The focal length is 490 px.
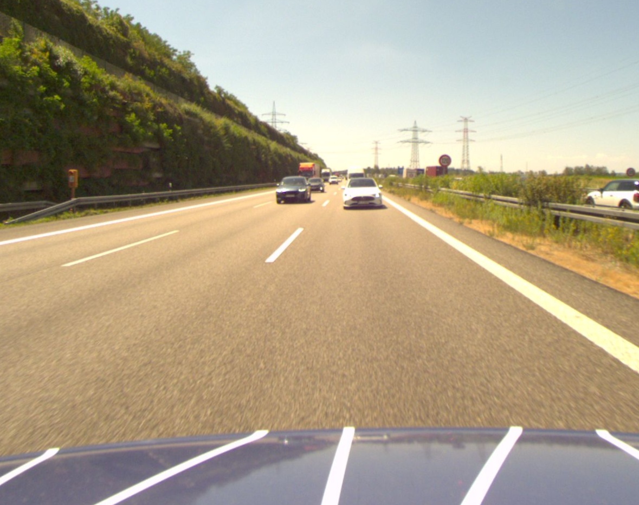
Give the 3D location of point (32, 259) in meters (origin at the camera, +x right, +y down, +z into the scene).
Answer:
(-6.22, 0.08, 11.35)

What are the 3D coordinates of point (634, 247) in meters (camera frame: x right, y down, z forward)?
(6.28, -0.10, 9.47)

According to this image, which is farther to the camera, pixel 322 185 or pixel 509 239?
pixel 322 185

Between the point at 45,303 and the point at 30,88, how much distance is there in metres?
22.6

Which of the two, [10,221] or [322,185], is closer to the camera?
[10,221]

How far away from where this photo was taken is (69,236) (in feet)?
51.7

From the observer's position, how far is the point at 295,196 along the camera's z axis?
29178mm

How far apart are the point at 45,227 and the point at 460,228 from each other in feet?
49.5

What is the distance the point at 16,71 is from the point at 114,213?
8225 mm

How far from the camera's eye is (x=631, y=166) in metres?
39.2

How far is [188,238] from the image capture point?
14295mm

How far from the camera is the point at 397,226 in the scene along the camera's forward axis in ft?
50.5

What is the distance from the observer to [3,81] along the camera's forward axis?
77.9 feet

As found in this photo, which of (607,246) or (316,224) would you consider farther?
(316,224)

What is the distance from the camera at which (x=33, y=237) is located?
626 inches

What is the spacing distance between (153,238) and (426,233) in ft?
25.5

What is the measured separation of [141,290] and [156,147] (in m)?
36.6

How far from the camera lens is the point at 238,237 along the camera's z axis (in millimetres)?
14051

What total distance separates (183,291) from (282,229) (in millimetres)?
8288

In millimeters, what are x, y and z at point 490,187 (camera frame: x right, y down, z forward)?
(6386, -2400, 17656)

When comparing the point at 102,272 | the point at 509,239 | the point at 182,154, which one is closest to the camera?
the point at 102,272

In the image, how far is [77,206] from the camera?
23.0 m

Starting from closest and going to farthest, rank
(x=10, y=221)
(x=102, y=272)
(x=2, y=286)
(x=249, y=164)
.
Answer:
1. (x=2, y=286)
2. (x=102, y=272)
3. (x=10, y=221)
4. (x=249, y=164)
